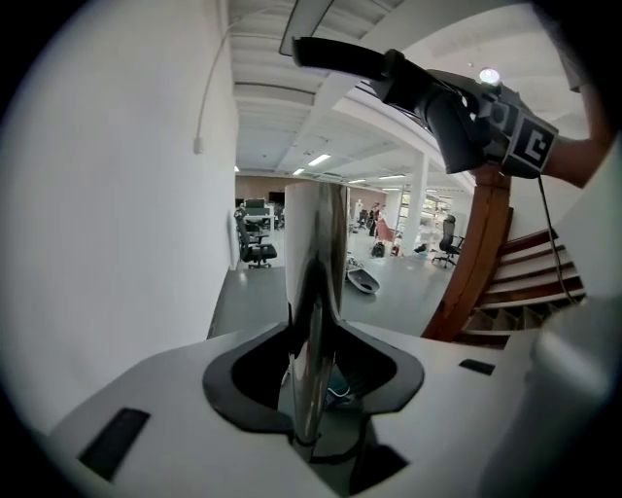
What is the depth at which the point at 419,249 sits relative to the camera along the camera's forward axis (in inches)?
160.31

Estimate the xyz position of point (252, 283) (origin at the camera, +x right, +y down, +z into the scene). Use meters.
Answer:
(-0.717, 0.374, 1.742)

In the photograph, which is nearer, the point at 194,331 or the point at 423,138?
the point at 194,331

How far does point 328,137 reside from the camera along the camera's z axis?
3038mm

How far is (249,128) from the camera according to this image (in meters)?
2.585

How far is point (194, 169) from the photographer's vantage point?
76.8 centimetres

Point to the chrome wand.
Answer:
(317, 263)

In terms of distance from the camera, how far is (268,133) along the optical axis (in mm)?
2904

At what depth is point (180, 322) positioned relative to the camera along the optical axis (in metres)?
0.560

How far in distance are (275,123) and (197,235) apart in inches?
117.72

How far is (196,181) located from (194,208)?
0.658ft

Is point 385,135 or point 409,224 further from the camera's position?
point 409,224

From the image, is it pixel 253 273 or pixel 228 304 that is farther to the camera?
pixel 253 273

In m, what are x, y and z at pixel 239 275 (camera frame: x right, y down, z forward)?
(-0.965, 0.306, 1.898)

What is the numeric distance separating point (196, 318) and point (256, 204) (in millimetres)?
4475

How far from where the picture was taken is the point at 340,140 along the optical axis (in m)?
3.119

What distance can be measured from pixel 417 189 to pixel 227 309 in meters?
4.099

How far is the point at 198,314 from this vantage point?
0.796 meters
